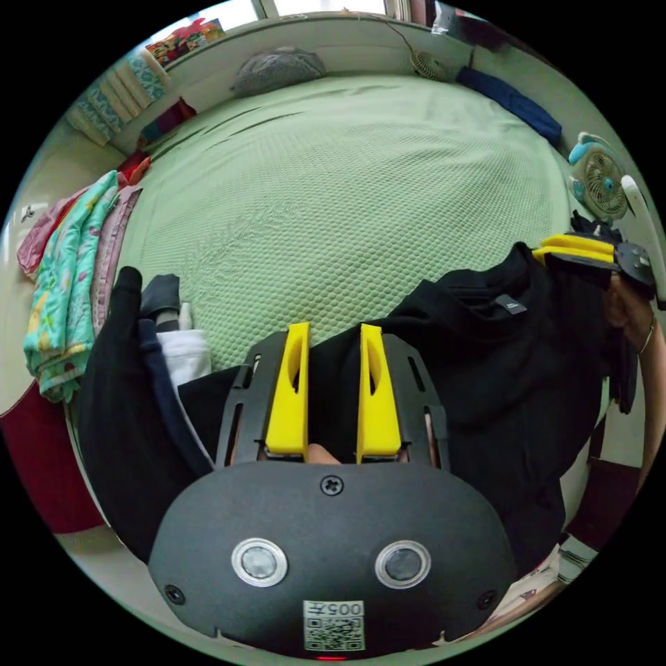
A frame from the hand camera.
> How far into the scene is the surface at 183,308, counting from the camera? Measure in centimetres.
The depth is 18.1 centimetres.
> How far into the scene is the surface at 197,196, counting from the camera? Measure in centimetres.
The depth is 24.1 centimetres.
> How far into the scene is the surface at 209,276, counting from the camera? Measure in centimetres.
The depth is 19.7 centimetres.
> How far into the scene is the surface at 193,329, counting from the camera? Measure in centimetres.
The depth is 18.6 centimetres.
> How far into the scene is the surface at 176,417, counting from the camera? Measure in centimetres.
The depth is 13.0 centimetres.
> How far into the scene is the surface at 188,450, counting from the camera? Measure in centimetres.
The depth is 12.8 centimetres.
